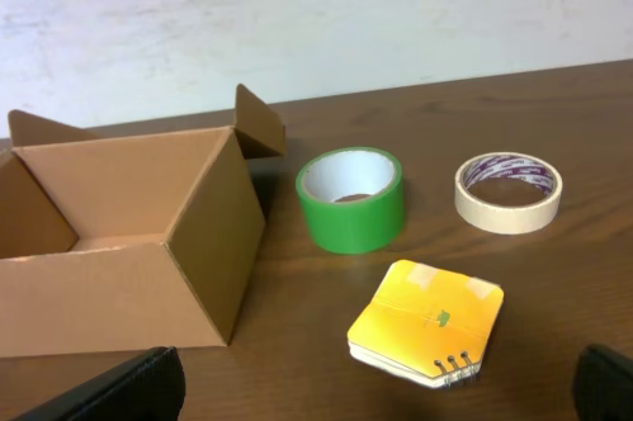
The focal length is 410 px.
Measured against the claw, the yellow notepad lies right.
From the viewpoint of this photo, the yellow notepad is 10.2 inches away.
